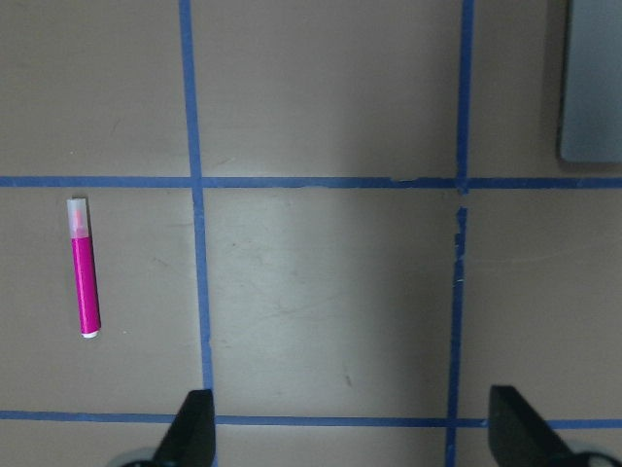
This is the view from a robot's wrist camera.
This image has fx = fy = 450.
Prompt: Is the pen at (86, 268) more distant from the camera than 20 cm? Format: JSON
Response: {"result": true}

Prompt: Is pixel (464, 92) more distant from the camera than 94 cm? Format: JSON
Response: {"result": false}

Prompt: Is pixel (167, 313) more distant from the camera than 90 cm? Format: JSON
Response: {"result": false}

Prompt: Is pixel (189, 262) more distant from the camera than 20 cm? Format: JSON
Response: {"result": true}

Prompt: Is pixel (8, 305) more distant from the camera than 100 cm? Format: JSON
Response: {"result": false}

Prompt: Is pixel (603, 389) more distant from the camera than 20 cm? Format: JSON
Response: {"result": true}

